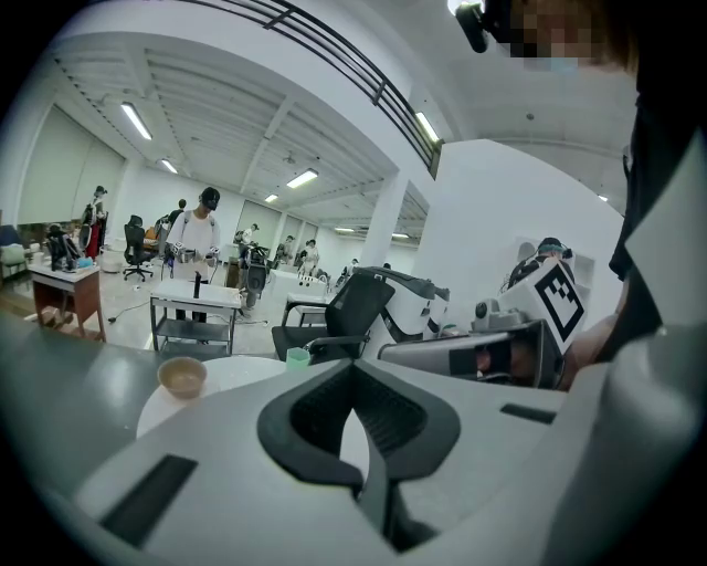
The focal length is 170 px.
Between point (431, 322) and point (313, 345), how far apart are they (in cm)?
131.9

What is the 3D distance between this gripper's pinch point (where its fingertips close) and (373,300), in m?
0.986

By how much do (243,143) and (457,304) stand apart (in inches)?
167.17

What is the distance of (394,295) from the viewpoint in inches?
45.21

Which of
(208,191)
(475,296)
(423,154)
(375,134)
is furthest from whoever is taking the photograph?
(423,154)

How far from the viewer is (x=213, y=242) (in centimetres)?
136.7

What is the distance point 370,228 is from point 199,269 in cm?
196.8

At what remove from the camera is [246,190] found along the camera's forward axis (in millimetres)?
4280

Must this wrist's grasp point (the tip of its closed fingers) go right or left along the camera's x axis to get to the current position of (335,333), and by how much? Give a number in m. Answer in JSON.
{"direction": "left", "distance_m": 0.145}

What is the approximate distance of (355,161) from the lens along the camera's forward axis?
2.222 meters

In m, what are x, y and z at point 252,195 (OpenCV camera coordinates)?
(-3.117, -2.676, 4.364)

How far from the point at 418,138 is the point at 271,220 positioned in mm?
4714

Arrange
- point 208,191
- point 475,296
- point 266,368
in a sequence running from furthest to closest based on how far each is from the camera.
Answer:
point 475,296, point 208,191, point 266,368

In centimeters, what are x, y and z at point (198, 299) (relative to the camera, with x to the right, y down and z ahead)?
(-116.4, 13.1, 98.5)

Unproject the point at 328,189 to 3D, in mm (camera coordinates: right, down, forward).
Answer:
(-583, -2171, 3621)

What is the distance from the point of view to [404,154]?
179.5cm

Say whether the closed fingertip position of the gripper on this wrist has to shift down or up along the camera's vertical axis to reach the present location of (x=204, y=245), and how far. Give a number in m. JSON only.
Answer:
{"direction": "up", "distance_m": 0.398}

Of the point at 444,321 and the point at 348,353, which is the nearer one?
the point at 348,353

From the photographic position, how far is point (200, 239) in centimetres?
123.1

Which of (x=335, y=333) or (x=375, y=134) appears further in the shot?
(x=375, y=134)

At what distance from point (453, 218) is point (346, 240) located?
339.7 centimetres

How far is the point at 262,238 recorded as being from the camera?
4.962 m

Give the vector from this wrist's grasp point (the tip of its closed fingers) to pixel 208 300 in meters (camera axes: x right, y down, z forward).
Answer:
(-1.113, 0.088, 0.924)

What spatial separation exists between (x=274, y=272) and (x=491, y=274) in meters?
4.265

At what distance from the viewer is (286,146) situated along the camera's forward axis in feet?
6.956

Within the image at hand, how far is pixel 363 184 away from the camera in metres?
2.908

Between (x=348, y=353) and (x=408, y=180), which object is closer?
(x=348, y=353)
